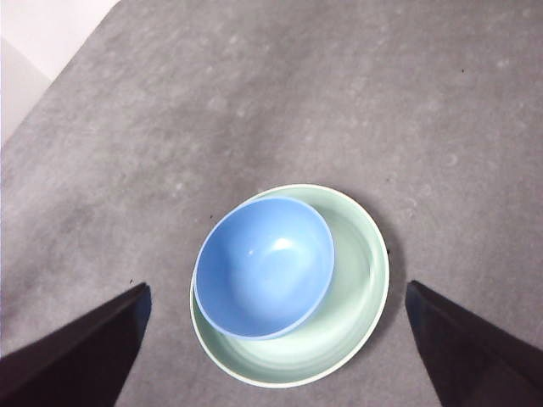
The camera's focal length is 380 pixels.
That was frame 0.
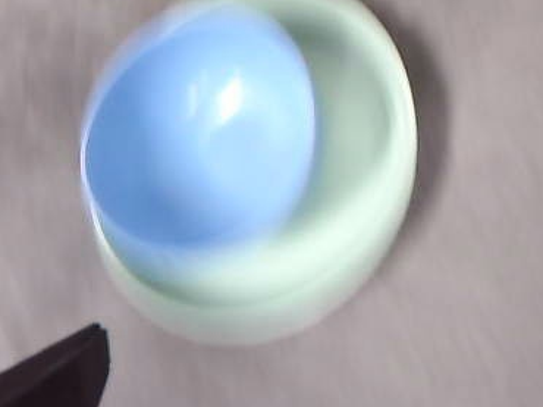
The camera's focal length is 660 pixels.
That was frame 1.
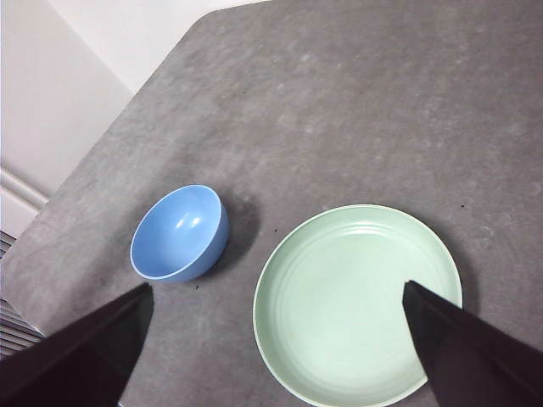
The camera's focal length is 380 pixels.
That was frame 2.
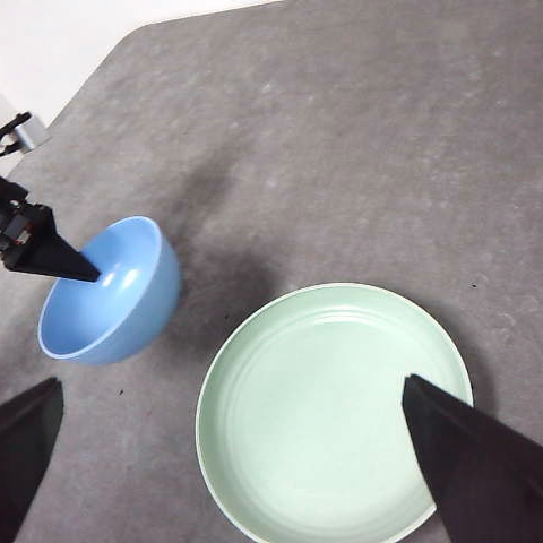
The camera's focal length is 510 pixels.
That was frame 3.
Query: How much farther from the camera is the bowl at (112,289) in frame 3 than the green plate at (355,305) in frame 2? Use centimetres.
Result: 11.7
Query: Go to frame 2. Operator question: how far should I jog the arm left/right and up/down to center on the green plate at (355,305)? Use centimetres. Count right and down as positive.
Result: (+7.5, +15.6)
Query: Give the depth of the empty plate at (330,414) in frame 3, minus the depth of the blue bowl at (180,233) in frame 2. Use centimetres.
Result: -16.2
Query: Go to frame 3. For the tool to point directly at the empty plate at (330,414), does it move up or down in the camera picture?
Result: down
